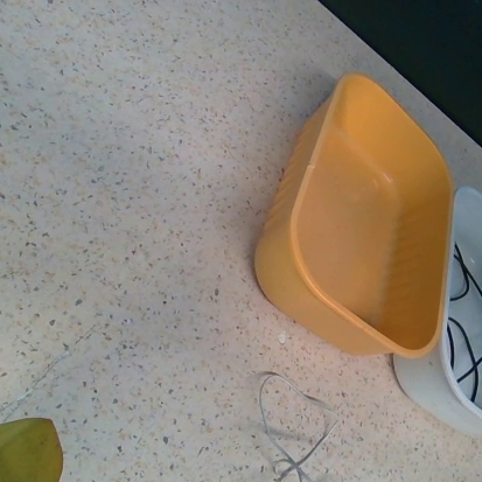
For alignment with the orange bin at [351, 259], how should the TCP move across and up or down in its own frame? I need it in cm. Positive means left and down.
[-6.1, 10.3]
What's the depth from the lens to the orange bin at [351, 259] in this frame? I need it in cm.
42.2
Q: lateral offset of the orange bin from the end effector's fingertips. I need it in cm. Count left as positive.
-6.1
